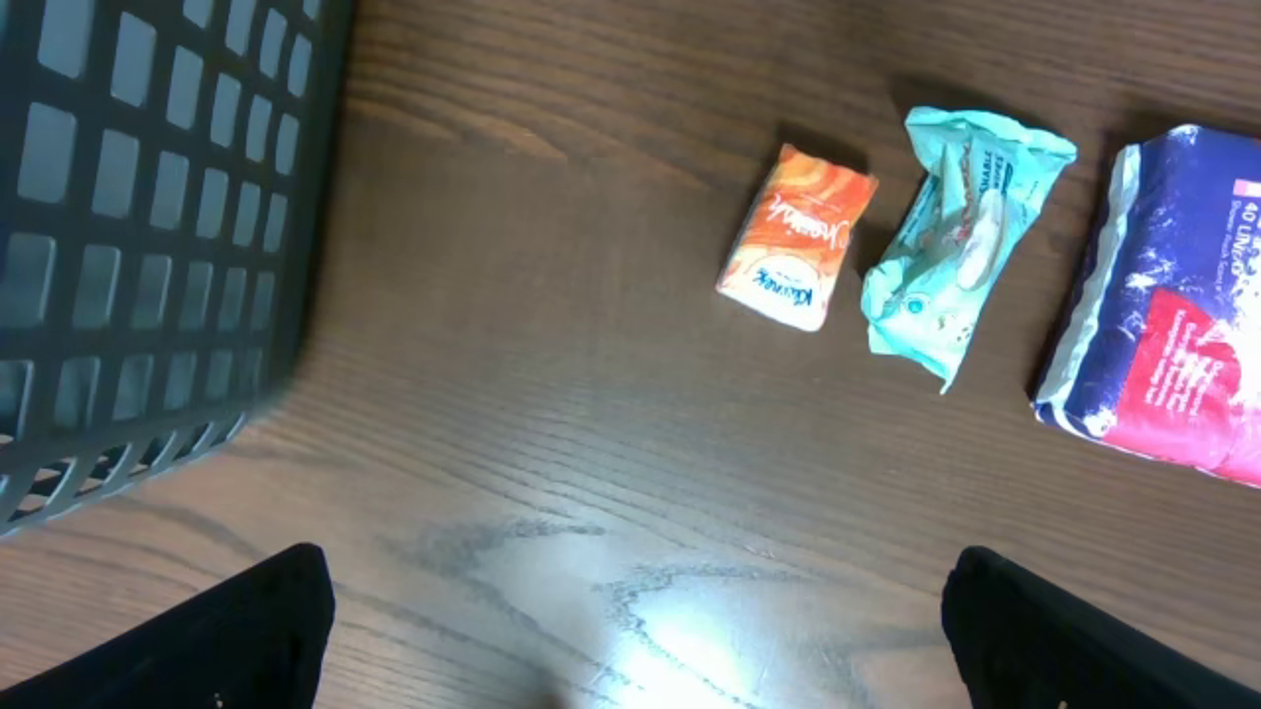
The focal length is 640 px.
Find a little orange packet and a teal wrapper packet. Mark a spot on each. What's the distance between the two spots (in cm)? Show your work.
Little orange packet: pixel (781, 272), depth ≈ 28.6 cm
Teal wrapper packet: pixel (995, 160), depth ≈ 27.1 cm
Offset in the image plane ≈ 10.0 cm
Depth offset = 28.6 − 27.1 = 1.5 cm
Straight-line distance = √(offset in the image plane² + depth offset²) = √(10.0² + 1.5²) = 10.1 cm
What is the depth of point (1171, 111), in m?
0.301
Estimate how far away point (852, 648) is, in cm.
31.9
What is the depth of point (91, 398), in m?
0.201
